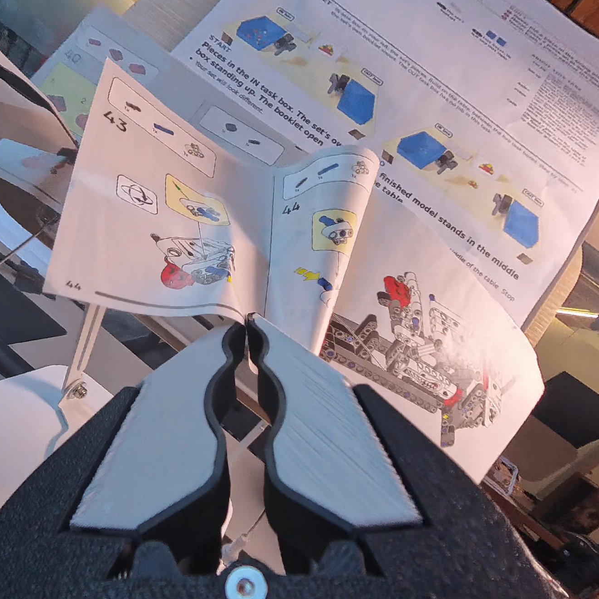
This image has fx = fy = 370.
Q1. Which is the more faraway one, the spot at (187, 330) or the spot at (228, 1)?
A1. I'd go with the spot at (228, 1).

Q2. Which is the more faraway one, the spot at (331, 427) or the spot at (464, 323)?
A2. I'd go with the spot at (464, 323).

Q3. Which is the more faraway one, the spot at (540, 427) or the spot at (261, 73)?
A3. I'd go with the spot at (540, 427).

